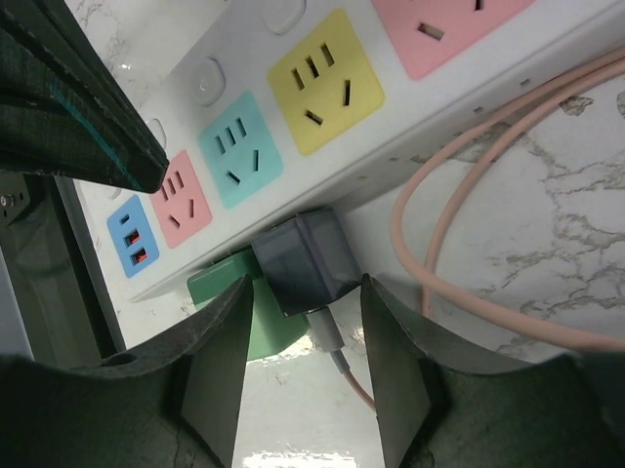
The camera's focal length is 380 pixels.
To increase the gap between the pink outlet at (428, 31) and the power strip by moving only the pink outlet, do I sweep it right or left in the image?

right

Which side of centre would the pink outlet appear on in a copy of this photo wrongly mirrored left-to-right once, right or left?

left

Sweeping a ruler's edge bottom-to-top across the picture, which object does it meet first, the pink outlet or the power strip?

the power strip

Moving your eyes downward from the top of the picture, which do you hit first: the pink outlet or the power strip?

the pink outlet

